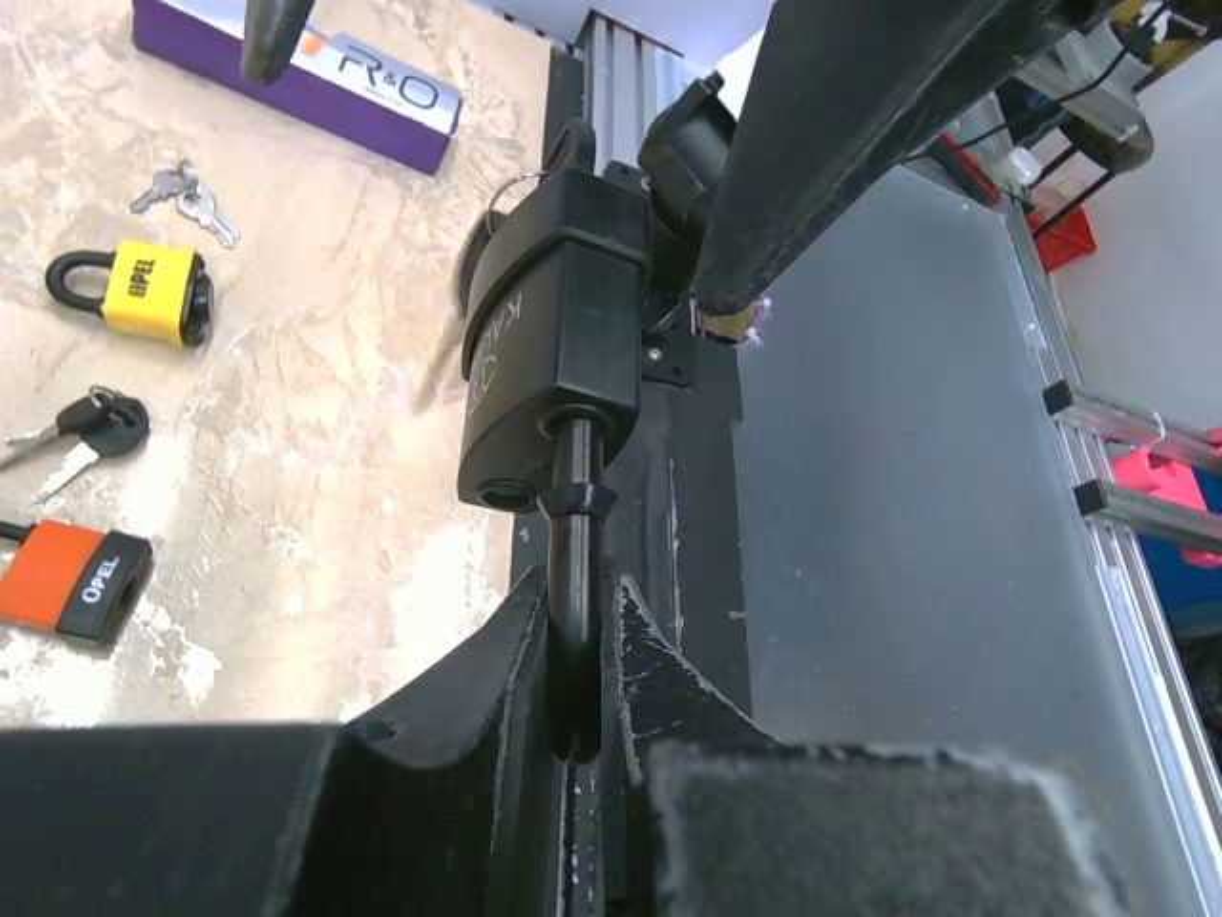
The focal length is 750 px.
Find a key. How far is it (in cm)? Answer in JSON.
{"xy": [197, 205], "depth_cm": 41.9}
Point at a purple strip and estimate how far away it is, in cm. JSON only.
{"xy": [167, 33], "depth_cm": 43.6}
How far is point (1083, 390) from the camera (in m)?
0.751
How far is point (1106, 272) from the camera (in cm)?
252.3
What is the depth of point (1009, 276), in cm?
84.3
